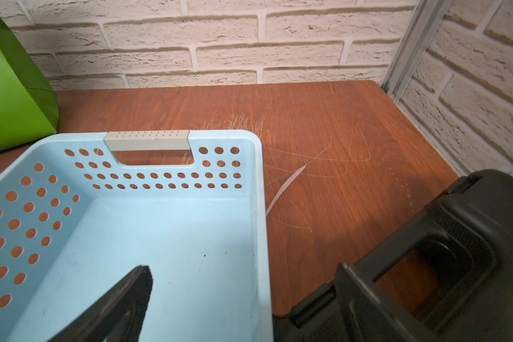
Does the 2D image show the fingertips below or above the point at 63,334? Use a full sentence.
The fingertips appear above the point at 63,334 in the 2D image.

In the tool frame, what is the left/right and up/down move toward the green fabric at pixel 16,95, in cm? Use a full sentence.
The in-plane displacement from the gripper axis to the green fabric at pixel 16,95 amounts to 32.2cm left and 5.0cm up.

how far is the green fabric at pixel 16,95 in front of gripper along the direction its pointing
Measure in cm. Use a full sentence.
Measured along the approach axis, the fingertips are short of the green fabric at pixel 16,95 by 21.8cm.

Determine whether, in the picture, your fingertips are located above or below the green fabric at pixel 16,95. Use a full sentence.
The fingertips appear below the green fabric at pixel 16,95 in the picture.

